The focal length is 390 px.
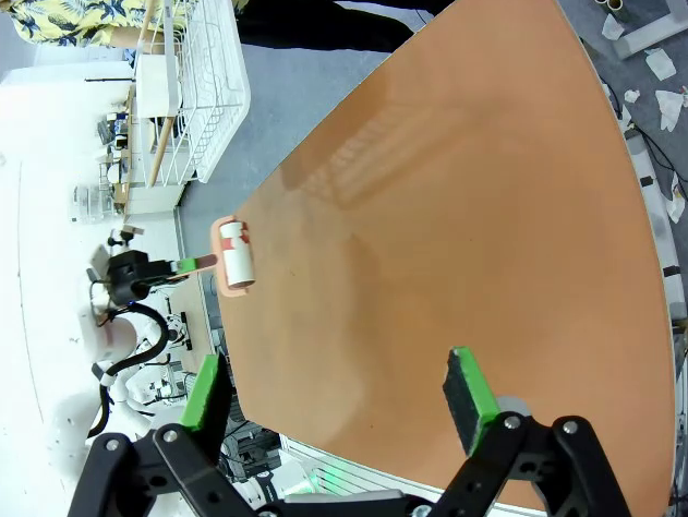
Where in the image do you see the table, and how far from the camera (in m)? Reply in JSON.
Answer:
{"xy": [454, 214], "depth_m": 0.451}

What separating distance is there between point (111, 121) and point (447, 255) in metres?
4.289

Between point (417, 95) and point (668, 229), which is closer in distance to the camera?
point (417, 95)

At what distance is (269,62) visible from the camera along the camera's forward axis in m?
2.649

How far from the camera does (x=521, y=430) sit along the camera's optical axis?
3.50 inches

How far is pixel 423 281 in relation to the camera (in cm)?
50.2

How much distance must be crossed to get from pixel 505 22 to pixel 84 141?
176.33 inches

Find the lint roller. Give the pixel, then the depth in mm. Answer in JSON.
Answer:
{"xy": [232, 260], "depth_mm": 637}

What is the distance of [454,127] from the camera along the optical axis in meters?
0.437

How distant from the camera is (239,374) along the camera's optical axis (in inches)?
47.57

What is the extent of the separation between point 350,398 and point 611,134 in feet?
1.875

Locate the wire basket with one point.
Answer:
[207,74]

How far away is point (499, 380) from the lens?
404 millimetres

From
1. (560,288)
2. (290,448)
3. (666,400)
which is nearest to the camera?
(666,400)

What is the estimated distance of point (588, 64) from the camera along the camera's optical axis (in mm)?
289

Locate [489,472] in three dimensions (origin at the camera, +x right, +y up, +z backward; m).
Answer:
(0.033, -0.049, -0.077)

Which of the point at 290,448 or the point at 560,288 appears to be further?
the point at 290,448

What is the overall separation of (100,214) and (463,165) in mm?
4138

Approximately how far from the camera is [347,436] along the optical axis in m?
0.685

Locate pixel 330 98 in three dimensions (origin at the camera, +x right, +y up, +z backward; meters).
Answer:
(-0.072, 0.873, -2.040)
